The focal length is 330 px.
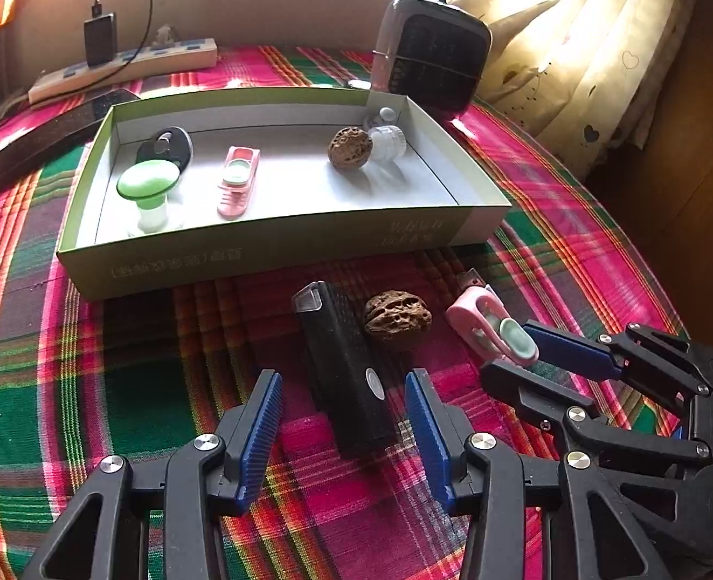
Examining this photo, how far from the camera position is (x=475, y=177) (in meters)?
0.208

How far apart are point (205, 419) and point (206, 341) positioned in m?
0.033

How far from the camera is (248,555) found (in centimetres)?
8.4

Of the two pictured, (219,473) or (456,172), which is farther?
(456,172)

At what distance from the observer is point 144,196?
124mm

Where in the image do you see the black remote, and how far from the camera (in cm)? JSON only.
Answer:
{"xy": [343, 363], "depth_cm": 11.2}

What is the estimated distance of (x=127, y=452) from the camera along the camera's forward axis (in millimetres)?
92

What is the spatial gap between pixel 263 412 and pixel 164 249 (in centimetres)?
7.5

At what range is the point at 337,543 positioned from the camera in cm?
9.4

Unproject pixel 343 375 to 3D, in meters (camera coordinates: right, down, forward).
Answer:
(-0.004, 0.029, 0.111)

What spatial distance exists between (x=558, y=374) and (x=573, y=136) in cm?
84.2

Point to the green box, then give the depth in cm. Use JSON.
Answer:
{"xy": [289, 250], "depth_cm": 14.8}

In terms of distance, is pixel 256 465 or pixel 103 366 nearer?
pixel 256 465

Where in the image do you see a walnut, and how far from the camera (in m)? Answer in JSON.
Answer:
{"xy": [397, 316], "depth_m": 0.132}

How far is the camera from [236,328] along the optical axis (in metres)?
0.135

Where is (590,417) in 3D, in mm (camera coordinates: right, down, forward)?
(89, 48, 96)

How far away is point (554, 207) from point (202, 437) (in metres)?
0.349

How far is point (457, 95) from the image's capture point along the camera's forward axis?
0.976 ft

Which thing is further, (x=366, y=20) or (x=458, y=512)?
(x=366, y=20)

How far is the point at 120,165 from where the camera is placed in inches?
6.78
